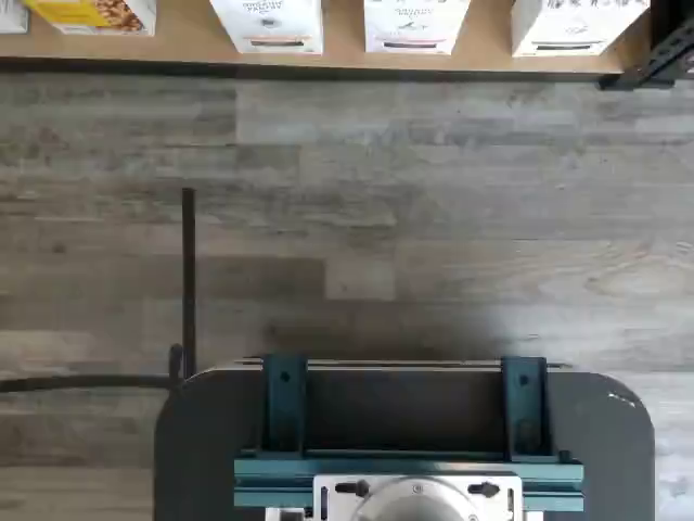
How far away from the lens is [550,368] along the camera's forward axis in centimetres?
67.5

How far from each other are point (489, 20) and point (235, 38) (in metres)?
0.35

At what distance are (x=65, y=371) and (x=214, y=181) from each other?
366mm

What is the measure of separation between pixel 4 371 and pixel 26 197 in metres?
0.27

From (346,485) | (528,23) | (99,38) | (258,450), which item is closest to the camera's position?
(346,485)

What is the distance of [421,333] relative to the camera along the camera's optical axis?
0.98 meters

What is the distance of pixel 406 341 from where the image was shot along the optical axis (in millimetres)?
984

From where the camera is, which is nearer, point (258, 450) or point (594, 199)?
point (258, 450)

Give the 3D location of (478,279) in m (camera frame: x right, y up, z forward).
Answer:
(0.184, -0.011, 0.983)

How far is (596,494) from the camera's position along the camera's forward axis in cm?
64.8

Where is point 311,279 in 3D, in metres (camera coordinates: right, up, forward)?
(-0.068, -0.011, 0.990)

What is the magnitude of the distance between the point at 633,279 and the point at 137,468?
79.7 centimetres

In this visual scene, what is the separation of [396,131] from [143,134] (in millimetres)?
384

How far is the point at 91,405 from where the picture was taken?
998 millimetres

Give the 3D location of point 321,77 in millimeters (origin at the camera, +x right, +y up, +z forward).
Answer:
(-52, 293, 986)

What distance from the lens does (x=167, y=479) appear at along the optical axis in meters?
0.66

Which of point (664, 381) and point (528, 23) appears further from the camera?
point (664, 381)

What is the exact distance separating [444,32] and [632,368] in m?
0.56

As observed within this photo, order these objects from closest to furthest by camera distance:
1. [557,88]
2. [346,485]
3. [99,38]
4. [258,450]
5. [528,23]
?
1. [346,485]
2. [258,450]
3. [528,23]
4. [99,38]
5. [557,88]

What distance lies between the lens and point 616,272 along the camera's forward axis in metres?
0.98

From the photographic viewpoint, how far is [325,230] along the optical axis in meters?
0.99

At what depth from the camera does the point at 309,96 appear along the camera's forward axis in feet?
3.27

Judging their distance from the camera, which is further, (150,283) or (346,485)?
(150,283)
